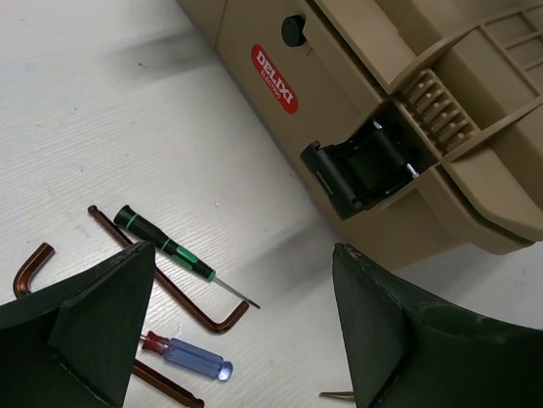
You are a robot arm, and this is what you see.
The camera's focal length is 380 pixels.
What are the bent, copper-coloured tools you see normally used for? Turning hex socket screws and bolts
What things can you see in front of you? I can see a tan case with a black latch and a red label, two screwdrivers, and some copper-coloured hex keys on a pale surface.
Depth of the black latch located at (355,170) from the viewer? ~24.7 centimeters
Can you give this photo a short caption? Hand tools beside a tan toolbox
